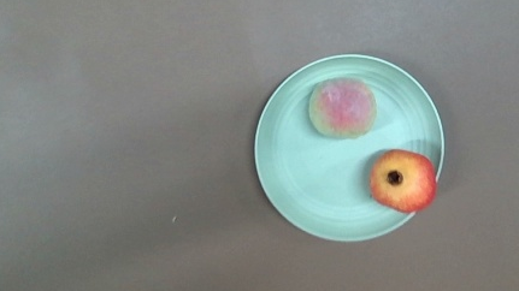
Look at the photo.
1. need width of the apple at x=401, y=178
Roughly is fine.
7cm
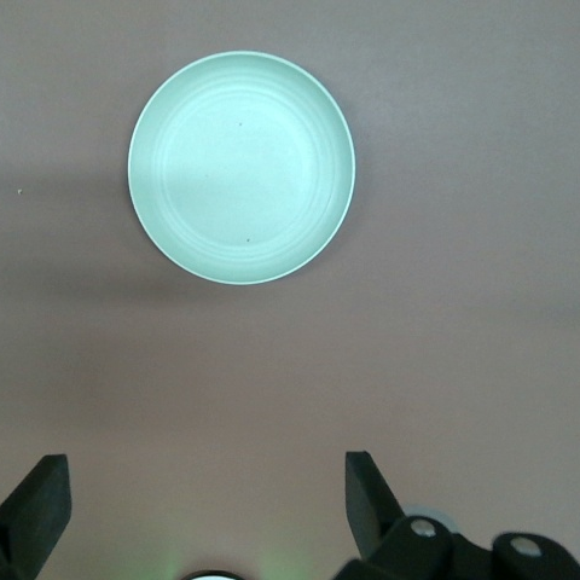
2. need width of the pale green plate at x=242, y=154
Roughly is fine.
23cm
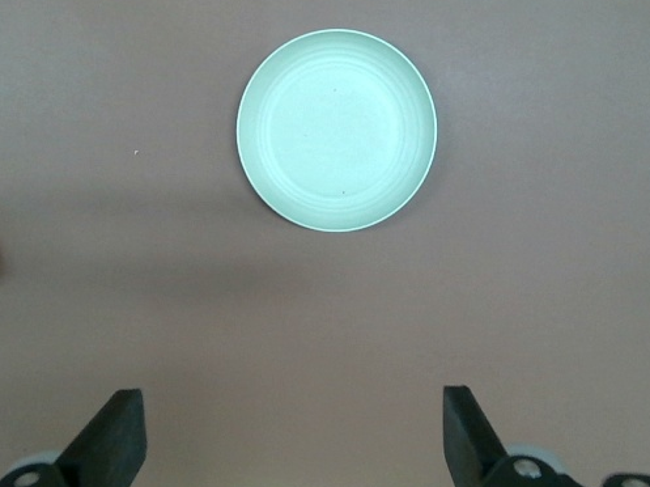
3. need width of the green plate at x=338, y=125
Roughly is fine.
23cm
